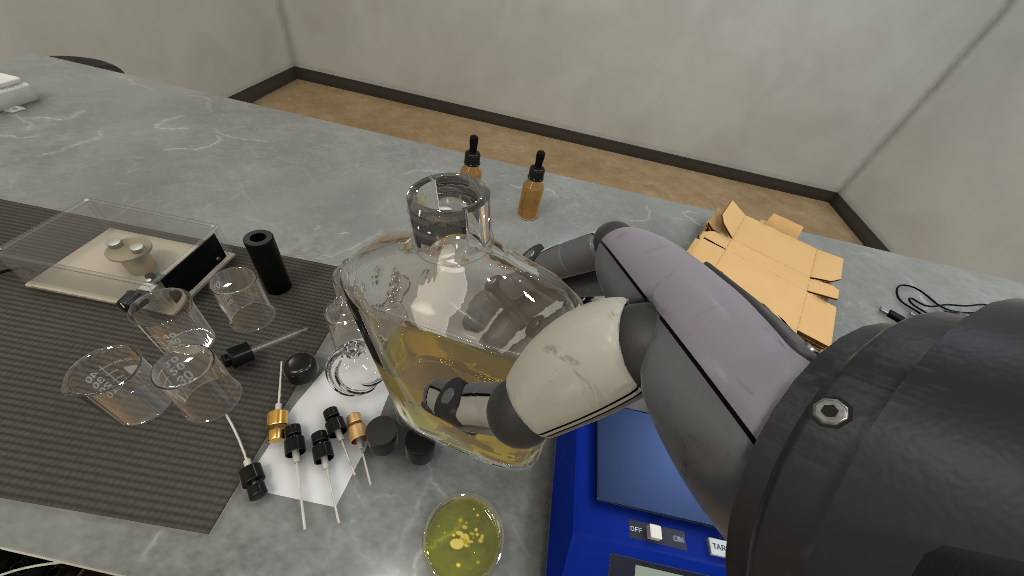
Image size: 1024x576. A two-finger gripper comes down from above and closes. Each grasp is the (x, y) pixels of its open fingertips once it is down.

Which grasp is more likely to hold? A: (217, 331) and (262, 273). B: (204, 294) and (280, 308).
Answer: B

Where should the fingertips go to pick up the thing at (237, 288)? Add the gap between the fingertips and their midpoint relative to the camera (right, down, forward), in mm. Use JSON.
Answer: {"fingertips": [[206, 292], [280, 309]], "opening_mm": 76, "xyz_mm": [-274, 13, 376]}

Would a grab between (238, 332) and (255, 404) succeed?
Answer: No

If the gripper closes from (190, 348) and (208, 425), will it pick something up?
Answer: Yes

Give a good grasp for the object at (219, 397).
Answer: [[154, 413], [243, 381]]

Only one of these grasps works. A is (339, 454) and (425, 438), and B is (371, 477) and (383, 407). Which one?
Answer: B

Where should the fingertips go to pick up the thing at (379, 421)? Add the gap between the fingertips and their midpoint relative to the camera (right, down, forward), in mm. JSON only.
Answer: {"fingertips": [[382, 409], [383, 474]], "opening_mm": 57, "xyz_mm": [-114, 135, 327]}

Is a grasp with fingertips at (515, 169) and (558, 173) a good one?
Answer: Yes

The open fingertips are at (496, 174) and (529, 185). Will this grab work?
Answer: No

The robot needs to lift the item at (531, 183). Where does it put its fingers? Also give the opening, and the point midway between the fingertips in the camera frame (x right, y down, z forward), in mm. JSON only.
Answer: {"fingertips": [[520, 167], [552, 176]], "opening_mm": 50, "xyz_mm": [37, -173, 550]}

